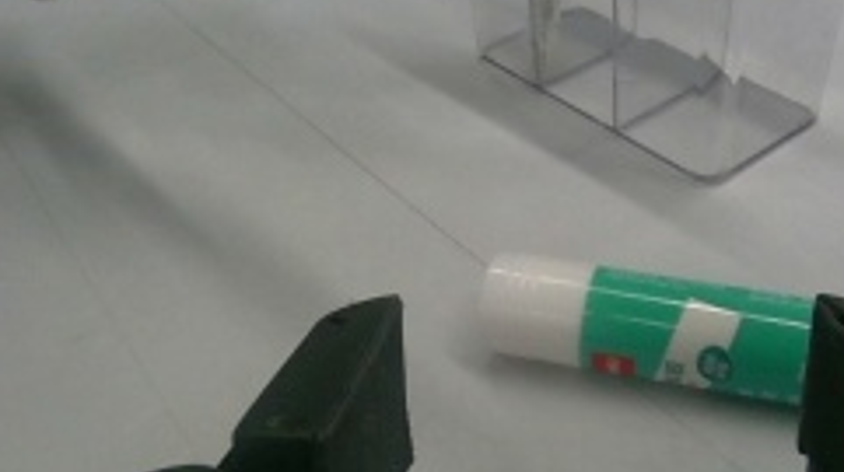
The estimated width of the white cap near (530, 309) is 2.5 cm.
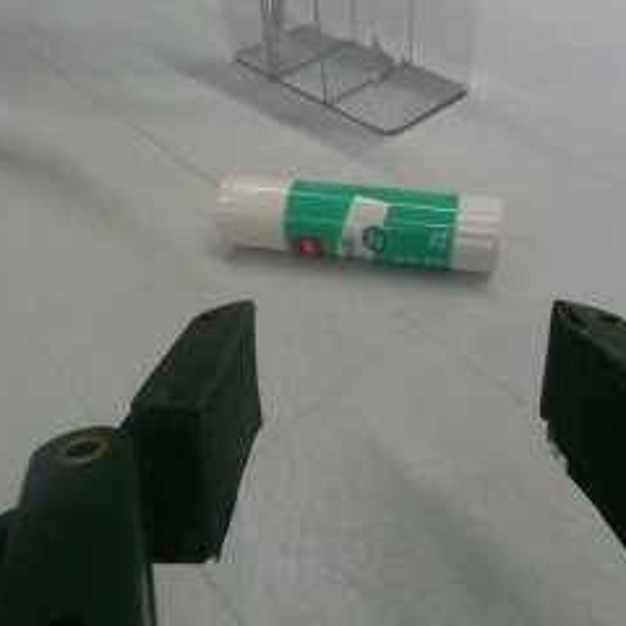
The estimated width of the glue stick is 2.4 cm.
